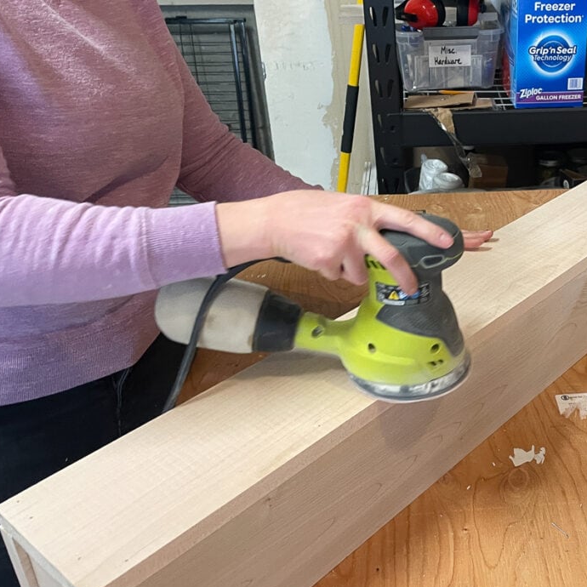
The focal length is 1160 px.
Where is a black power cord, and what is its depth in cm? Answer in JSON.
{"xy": [197, 330], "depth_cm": 109.3}
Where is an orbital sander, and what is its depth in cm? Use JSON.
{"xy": [361, 341], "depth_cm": 107.8}
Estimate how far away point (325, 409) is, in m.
1.069
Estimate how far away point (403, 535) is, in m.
1.128
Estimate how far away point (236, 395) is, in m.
1.093
